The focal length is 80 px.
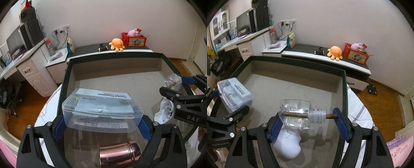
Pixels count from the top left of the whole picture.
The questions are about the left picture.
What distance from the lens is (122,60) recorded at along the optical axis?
195 mm

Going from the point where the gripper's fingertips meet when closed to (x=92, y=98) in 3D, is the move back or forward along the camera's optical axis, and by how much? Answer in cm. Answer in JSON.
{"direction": "back", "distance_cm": 3.7}

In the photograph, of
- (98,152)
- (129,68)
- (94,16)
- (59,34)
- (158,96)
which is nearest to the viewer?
(98,152)

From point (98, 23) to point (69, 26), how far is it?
388 millimetres

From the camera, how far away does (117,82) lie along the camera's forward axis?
19.1 centimetres

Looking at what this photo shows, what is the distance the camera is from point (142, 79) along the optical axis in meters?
0.192

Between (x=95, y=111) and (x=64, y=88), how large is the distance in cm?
8.7

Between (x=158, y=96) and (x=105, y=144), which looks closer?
(x=105, y=144)

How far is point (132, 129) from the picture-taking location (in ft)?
0.255

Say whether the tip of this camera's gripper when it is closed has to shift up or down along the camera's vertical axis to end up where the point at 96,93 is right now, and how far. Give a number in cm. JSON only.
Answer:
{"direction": "up", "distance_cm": 2.4}

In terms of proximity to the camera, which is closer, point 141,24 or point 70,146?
point 70,146

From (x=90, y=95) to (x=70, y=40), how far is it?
1.080m

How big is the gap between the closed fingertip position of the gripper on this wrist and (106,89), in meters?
0.059

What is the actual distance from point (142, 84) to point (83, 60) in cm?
16.0

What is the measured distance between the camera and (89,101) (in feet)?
0.291

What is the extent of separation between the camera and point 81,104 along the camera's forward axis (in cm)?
8.0

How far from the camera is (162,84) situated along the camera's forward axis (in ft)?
0.580

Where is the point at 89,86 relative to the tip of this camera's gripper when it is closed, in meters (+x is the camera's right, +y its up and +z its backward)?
(-0.028, 0.031, -0.060)

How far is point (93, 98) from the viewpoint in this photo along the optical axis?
0.095m

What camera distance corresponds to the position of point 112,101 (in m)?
0.093

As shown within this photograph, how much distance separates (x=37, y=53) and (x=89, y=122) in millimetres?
985

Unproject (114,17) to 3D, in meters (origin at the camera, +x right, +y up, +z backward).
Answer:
(0.172, 0.919, -0.790)

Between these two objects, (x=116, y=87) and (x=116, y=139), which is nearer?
(x=116, y=139)

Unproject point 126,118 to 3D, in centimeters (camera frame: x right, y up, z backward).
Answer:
(2.6, -3.4, -7.4)

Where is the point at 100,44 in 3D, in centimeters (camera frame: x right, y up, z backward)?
(-2.2, 58.9, -104.2)

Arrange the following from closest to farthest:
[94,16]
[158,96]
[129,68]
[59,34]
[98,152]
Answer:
[98,152], [158,96], [129,68], [94,16], [59,34]

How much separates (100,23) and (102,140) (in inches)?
46.52
